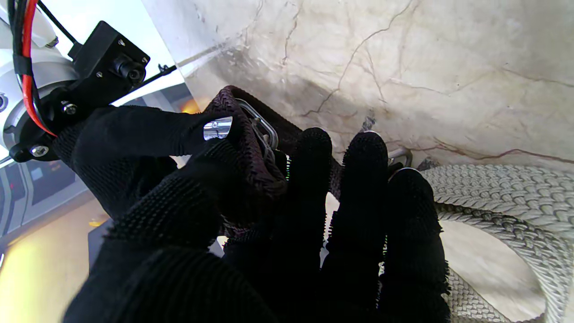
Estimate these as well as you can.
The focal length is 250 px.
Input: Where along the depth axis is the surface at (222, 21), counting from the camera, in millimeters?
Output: Looks like 311 millimeters.
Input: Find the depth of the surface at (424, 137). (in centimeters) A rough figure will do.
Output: That's 16 centimeters.
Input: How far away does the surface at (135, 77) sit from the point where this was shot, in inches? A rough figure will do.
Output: Somewhere near 7 inches.
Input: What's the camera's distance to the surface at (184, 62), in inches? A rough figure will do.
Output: Its depth is about 25 inches.
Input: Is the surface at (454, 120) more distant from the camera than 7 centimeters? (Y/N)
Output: Y
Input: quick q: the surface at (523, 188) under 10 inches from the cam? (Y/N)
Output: Y
